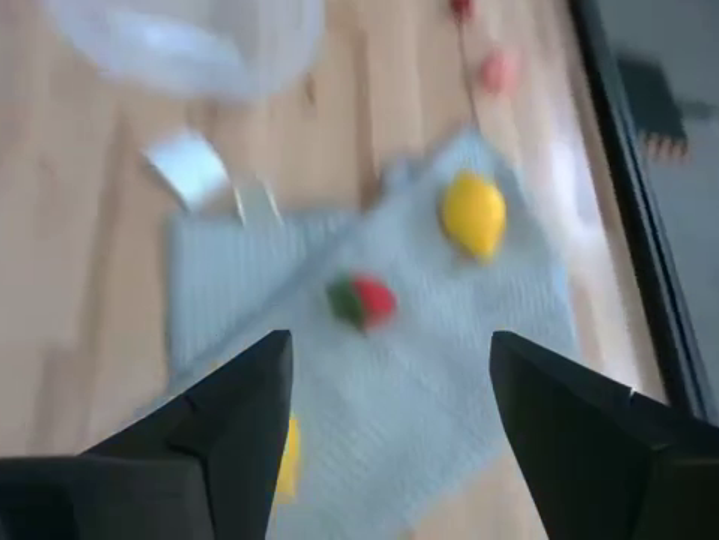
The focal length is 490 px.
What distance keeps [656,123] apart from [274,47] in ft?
6.570

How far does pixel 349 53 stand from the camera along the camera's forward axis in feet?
1.269

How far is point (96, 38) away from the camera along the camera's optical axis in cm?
31.8

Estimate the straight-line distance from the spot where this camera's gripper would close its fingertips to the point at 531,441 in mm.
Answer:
32

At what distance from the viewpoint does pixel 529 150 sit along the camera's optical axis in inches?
16.58

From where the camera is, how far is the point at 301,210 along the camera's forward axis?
335 millimetres

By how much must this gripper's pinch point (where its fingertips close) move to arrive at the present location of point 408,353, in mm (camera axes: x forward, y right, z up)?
(214, 22, -36)

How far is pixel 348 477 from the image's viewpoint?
292 mm

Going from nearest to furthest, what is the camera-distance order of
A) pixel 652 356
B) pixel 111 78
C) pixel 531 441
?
pixel 531 441, pixel 111 78, pixel 652 356

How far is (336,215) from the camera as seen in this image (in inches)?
13.42

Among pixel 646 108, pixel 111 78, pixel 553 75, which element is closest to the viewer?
pixel 111 78

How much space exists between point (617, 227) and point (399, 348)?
0.245 m

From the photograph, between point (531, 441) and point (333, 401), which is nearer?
point (531, 441)

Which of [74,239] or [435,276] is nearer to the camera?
[74,239]

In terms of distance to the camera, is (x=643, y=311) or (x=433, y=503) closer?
(x=433, y=503)

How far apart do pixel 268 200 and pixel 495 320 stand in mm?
177

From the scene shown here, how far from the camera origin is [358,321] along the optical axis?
0.312 m

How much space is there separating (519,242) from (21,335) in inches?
12.60

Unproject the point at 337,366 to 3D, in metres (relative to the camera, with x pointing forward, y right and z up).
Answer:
(0.308, -0.014, -0.061)

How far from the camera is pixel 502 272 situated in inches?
13.74

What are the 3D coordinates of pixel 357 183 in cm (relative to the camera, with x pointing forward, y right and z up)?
(35.4, -0.2, 6.2)

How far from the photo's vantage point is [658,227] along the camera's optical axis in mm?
438

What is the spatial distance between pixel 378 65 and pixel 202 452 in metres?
0.384

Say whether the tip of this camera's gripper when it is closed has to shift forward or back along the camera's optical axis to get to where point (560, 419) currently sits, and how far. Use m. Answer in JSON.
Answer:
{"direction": "back", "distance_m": 0.032}

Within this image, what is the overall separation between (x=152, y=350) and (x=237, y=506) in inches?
9.39

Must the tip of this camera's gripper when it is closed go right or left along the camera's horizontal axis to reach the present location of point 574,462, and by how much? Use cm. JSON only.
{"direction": "right", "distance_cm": 2.3}

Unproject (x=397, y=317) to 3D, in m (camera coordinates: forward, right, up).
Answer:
(0.327, 0.025, -0.031)
